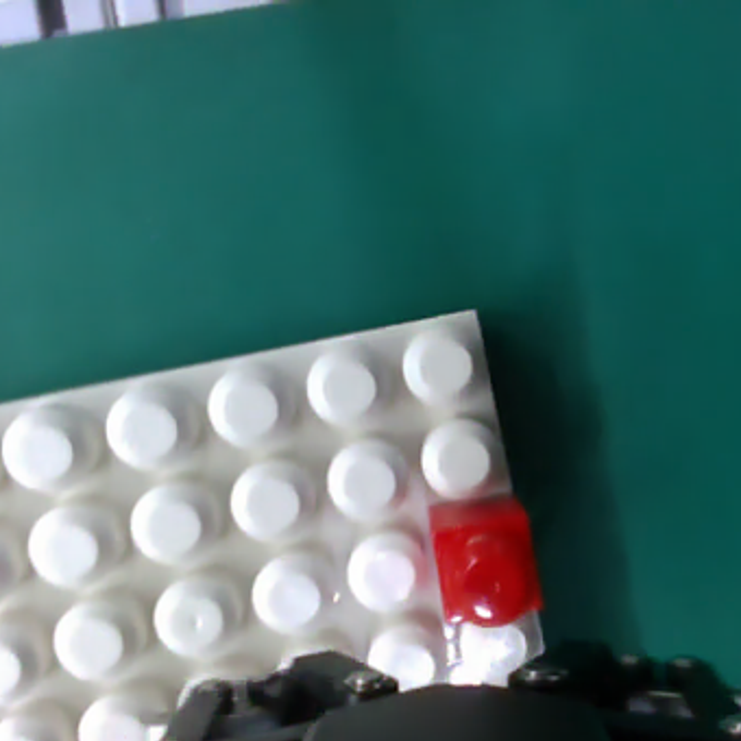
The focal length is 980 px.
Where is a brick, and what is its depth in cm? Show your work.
Location: (484, 563)
Endpoints: (438, 569), (533, 554)
Size in the image = √((533 - 438)² + (569 - 554)²) = 96 px
True size ≈ 3.1 cm
Distance = focal length · true size / size in the image = 980 · 3.1 / 96 = 31.6 cm
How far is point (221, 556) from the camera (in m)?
0.339
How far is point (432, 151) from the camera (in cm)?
34.4
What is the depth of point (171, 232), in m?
0.336
